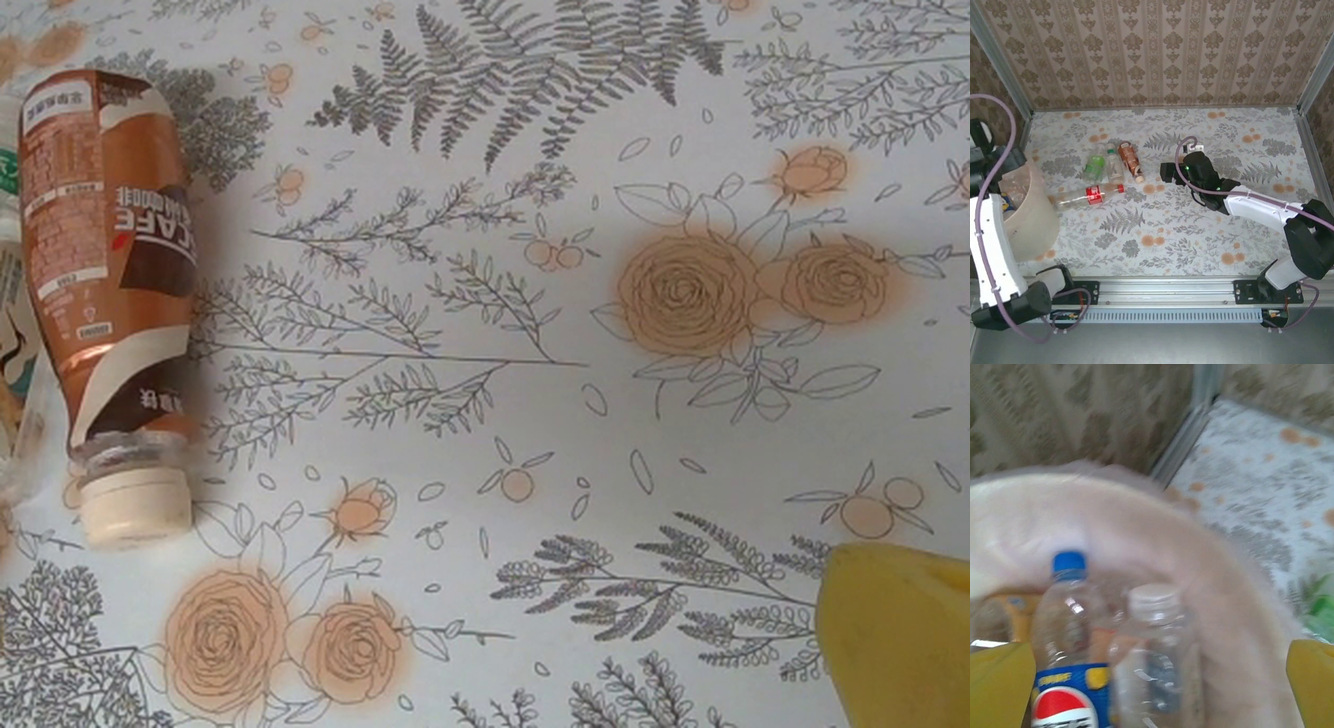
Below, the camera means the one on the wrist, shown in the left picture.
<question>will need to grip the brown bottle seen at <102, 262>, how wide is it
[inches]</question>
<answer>2.0</answer>
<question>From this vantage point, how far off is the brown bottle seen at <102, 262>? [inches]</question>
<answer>10.4</answer>
